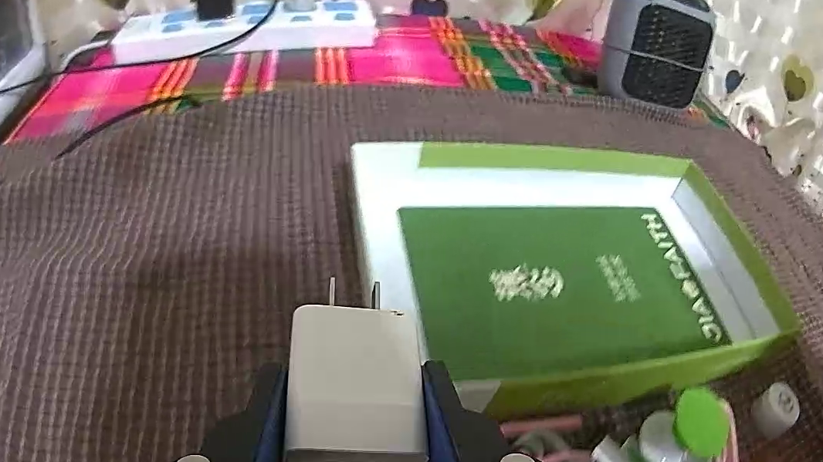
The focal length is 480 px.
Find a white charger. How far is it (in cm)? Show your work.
Location: (352, 381)
Opposite edges: (288, 375), (422, 384)
Size in the image = sqrt((422 - 288)**2 + (384 - 375)**2) = 134 px
Actual size ~ 3.0 cm
Depth = focal length * actual size / size in the image = 480 * 3.0 / 134 = 10.7 cm
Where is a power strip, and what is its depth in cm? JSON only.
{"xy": [335, 22], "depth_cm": 40.4}
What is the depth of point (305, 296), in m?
0.22
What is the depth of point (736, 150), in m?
0.36
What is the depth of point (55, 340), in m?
0.19
